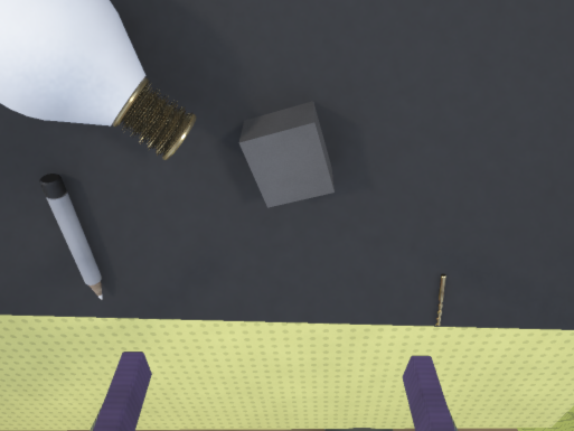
depth of the block at (288, 155)
[centimeters]
Roughly 18.6 cm
depth of the marker at (72, 230)
[centimeters]
Roughly 24.0 cm
depth of the bulb at (55, 49)
[centimeters]
Roughly 12.9 cm
depth of the surface at (536, 359)
[centimeters]
Roughly 34.7 cm
